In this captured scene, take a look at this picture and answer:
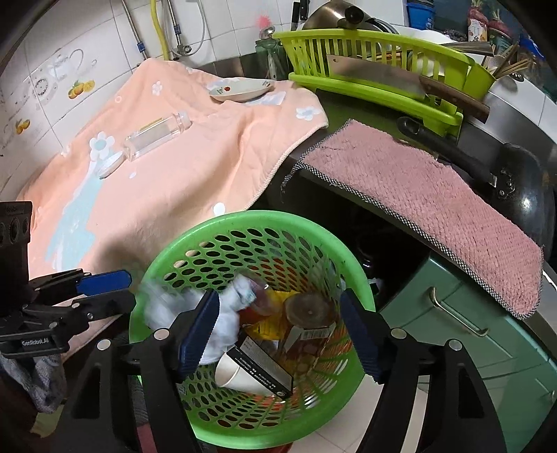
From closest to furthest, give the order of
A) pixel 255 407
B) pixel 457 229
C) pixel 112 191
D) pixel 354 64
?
1. pixel 457 229
2. pixel 255 407
3. pixel 354 64
4. pixel 112 191

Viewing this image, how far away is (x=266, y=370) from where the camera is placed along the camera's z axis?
0.247 metres

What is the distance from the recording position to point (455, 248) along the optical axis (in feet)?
0.545

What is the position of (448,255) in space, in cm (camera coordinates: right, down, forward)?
(18.1, 2.0, 17.3)

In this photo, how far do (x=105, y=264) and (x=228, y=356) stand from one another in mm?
227

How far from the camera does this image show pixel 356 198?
241mm

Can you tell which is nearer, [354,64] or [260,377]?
[260,377]

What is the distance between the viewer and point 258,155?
1.024 ft

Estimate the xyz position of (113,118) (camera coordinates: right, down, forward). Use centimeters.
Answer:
(-51.7, -37.3, 44.5)

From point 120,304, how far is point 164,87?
0.620m

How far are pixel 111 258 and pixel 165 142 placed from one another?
27.7 centimetres

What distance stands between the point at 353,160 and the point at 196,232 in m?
0.227

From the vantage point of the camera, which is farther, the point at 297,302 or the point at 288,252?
the point at 288,252

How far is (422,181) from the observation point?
21.4cm

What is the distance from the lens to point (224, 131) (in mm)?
323

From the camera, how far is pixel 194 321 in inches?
3.25

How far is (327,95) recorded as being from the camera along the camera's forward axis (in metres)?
0.417

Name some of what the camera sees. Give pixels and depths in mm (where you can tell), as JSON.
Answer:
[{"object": "clear bottle", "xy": [157, 134]}, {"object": "peach towel", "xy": [181, 174], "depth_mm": 292}]
